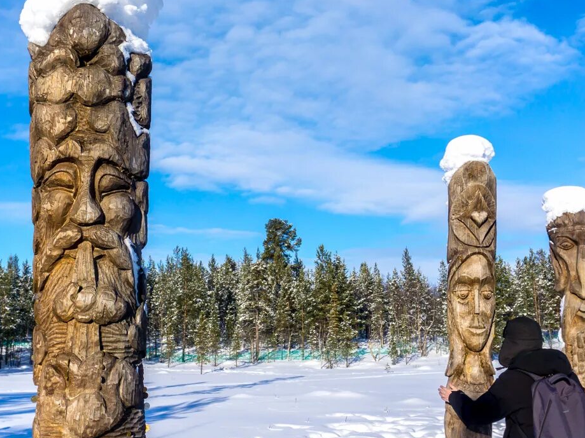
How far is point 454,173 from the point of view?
658cm

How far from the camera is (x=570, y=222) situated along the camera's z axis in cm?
857

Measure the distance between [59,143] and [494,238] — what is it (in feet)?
15.7

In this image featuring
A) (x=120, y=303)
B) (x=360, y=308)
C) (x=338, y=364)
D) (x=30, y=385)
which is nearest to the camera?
(x=120, y=303)

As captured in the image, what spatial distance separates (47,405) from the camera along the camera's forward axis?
3.58 m

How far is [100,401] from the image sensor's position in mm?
3538

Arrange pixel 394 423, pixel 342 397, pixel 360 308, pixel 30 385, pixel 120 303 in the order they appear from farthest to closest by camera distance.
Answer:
1. pixel 360 308
2. pixel 30 385
3. pixel 342 397
4. pixel 394 423
5. pixel 120 303

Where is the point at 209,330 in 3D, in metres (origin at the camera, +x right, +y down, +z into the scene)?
(-7.22, 9.65, 46.82)

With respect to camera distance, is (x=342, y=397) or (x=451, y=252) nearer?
(x=451, y=252)

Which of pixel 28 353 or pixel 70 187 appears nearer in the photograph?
pixel 70 187

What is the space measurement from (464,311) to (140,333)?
3798 mm

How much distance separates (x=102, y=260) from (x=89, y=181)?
1.95 ft

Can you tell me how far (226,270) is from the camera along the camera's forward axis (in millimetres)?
64785

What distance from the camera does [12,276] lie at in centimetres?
6663

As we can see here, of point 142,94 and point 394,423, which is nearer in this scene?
point 142,94

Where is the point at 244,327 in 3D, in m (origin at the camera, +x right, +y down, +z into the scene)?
(-4.72, 10.62, 53.40)

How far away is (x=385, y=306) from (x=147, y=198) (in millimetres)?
54024

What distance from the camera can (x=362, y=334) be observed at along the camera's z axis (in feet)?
224

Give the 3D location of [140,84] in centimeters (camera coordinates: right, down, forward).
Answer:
(-127, -113, 444)

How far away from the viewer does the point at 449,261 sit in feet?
21.5

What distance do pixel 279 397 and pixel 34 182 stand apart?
18292 mm

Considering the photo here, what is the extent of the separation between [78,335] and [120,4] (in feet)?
8.60

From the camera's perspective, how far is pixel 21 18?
14.2 ft
